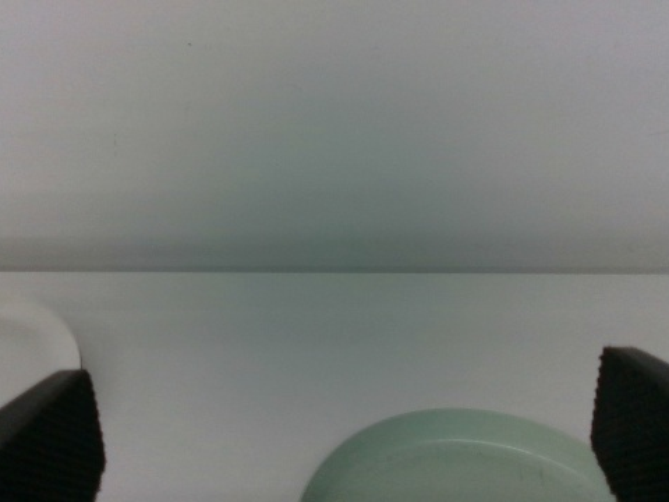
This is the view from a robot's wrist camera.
In camera coordinates, the point at <481, 297> has a depth of 22.7 inches.
The segment joining the point at <520, 474> and the point at <481, 297> has a length of 8.5 inches.
Looking at the green bowl located at <466, 458> and the point at <226, 193>, the one further back is the point at <226, 193>.
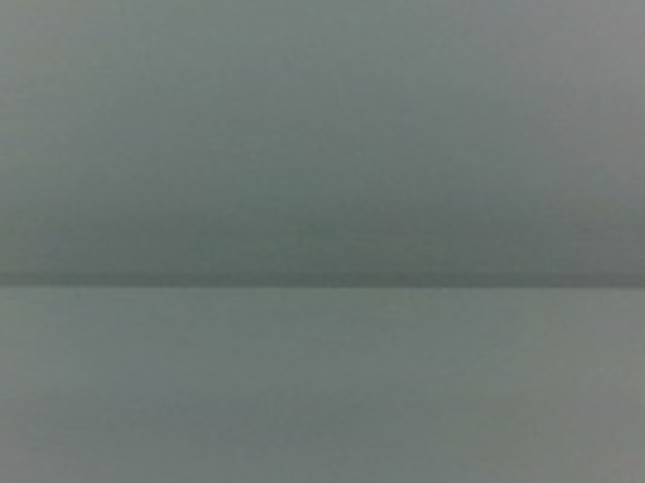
In camera coordinates, the point at <451, 277> has a depth of 26.2 inches.
The segment joining the point at <643, 82> and the point at <430, 238> has a length of 4.7 inches.
Looking at the point at <13, 418> and the point at <643, 82>, the one further back is the point at <643, 82>.
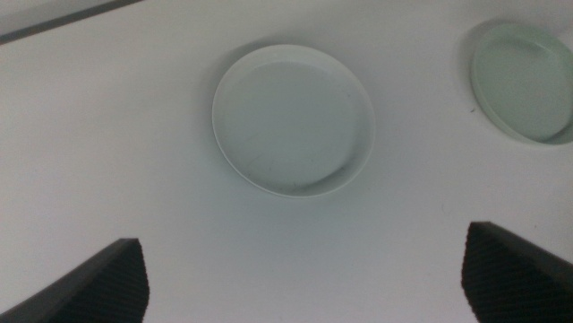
In camera coordinates, the table located at <116, 153> has a depth of 16.7 inches.
The segment joining the point at <465, 157> and the white bowl located at <293, 118> has a length of 8.7 inches.
Looking at the point at <544, 106> and the white bowl located at <293, 118>, the one further back is the point at <544, 106>.
